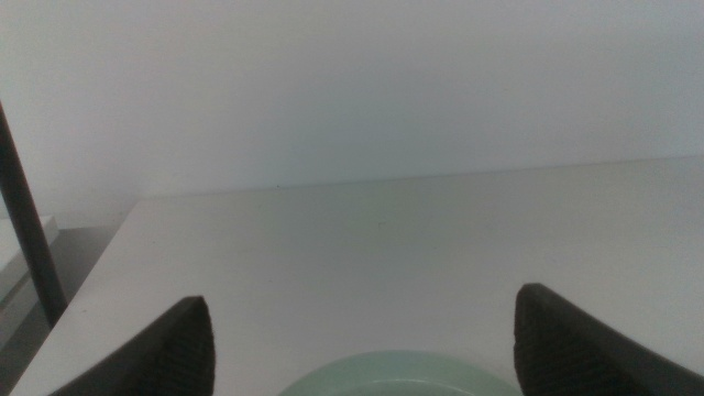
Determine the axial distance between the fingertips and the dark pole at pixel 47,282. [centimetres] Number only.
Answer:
25.6
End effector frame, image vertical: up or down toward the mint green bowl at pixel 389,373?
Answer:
down
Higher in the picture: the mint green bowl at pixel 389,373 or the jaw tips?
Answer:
the jaw tips
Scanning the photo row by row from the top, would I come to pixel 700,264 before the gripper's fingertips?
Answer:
yes
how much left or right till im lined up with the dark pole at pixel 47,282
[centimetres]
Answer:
left 25.0
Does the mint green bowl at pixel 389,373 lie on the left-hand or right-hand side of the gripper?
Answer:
right
